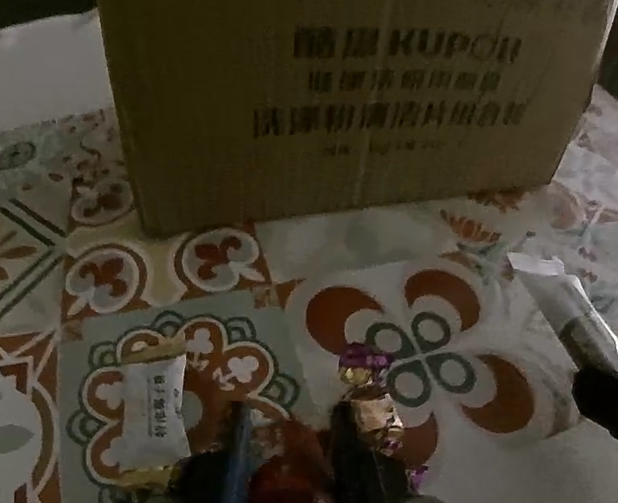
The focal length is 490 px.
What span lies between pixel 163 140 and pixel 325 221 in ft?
0.285

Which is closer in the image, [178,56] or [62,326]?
[178,56]

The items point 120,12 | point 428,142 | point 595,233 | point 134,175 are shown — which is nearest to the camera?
point 120,12

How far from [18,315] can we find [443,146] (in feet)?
0.679

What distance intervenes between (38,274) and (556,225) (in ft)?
0.868

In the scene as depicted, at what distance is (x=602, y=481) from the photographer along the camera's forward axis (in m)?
0.144

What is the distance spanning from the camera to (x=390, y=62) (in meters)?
0.185

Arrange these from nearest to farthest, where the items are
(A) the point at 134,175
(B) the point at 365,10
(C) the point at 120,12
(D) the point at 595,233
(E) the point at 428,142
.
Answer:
1. (C) the point at 120,12
2. (B) the point at 365,10
3. (A) the point at 134,175
4. (E) the point at 428,142
5. (D) the point at 595,233

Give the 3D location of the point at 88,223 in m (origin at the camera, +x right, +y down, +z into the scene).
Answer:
(-0.109, -0.015, 0.227)

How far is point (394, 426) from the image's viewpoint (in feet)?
0.443

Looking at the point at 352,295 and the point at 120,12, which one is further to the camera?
the point at 352,295

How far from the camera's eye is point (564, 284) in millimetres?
165

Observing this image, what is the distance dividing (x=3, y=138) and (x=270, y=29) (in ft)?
0.770

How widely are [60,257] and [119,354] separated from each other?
6.8cm

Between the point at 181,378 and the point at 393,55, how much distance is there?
0.144 m

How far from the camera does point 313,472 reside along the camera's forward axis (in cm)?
11.7

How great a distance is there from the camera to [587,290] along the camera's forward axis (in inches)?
8.42

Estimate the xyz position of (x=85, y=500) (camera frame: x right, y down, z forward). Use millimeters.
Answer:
(-72, 79, 132)

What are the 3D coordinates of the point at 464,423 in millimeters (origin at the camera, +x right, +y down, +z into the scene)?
(56, 60, 162)

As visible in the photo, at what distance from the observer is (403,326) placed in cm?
19.3

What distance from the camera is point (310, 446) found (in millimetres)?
124

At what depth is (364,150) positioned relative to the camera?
0.215 m
